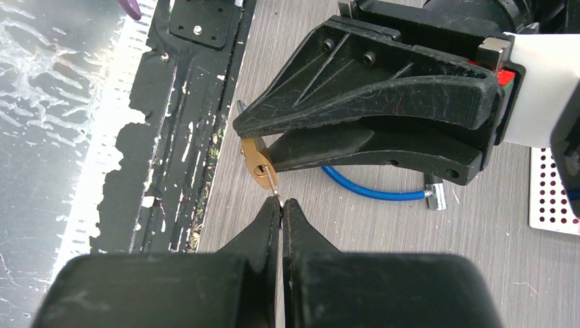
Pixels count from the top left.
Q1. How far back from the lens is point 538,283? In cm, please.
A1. 50.6

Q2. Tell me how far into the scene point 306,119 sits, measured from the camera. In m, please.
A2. 0.150

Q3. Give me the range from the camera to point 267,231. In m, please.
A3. 0.096

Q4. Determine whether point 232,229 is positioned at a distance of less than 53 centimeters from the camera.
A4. yes

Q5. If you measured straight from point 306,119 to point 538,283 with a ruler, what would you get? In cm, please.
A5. 59.9

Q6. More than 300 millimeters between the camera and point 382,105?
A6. no

